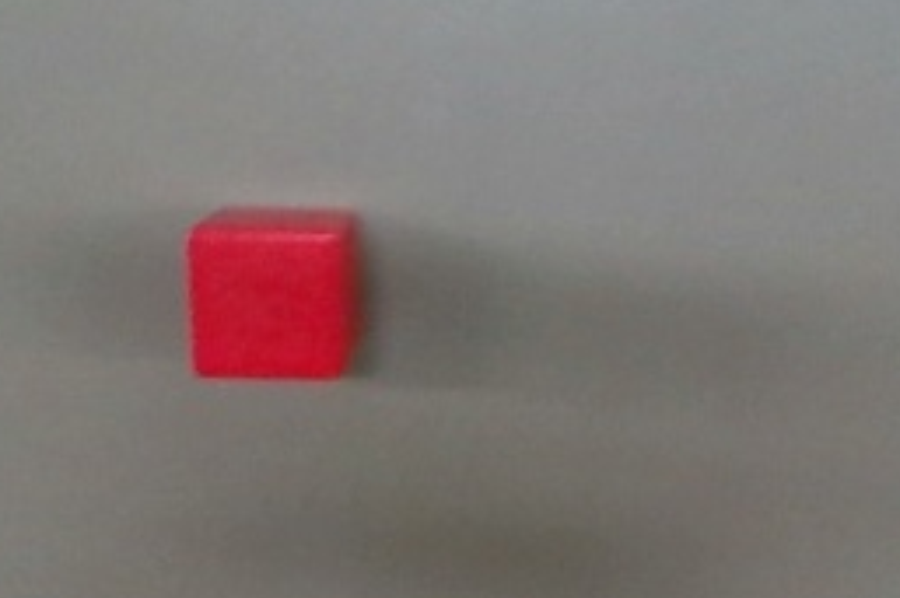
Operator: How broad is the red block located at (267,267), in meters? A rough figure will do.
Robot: 0.05 m
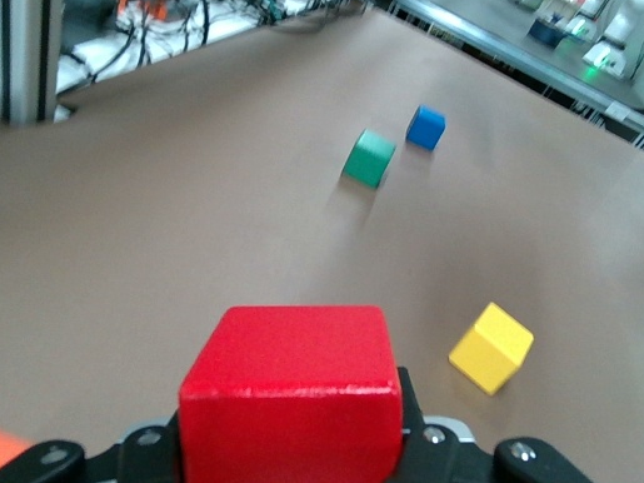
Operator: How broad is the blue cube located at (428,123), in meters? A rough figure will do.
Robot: 0.05 m
